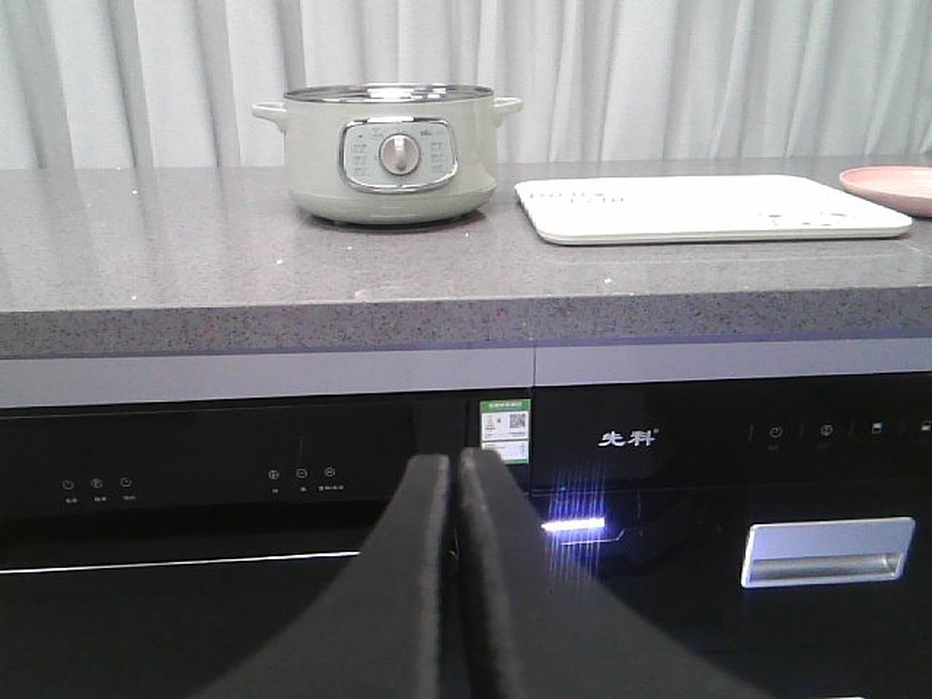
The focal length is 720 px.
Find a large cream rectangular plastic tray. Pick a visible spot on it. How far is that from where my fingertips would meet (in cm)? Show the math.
Where the fingertips would meet: at (450, 497), depth ≈ 12.0 cm
Large cream rectangular plastic tray: at (784, 203), depth ≈ 85.1 cm
Forward = object depth - fingertip depth = 85.1 - 12.0 = 73.1 cm
Right of the fingertips ≈ 39.2 cm
Down from the fingertips ≈ -16.4 cm
Distance = √(forward² + right² + down²) = √(73.1² + 39.2² + (-16.4)²) = 84.6 cm
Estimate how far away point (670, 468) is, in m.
0.667
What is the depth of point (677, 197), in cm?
89.0
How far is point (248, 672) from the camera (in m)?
0.062
